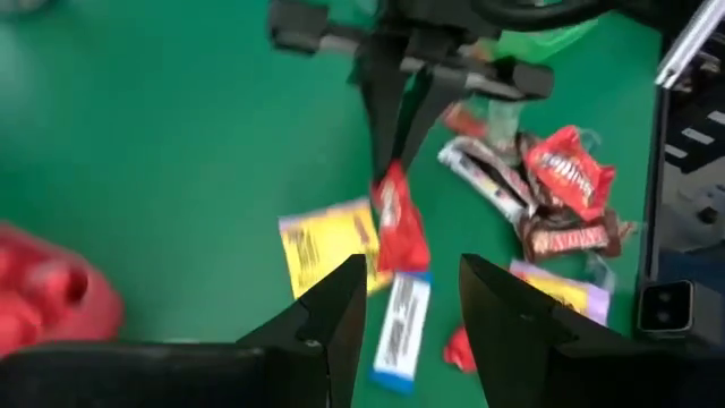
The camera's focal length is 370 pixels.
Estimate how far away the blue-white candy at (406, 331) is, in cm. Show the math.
True span ≈ 3.0 cm
Edges: (382, 326), (421, 334)
Span in the image = sqrt((421 - 382)^2 + (334 - 326)^2) = 40 px
Distance from the camera = focal length * true span / span in the image = 370 * 3.0 / 40 = 27.8 cm
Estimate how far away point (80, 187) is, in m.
0.288
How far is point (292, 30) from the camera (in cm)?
19.7
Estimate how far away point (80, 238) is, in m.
0.273
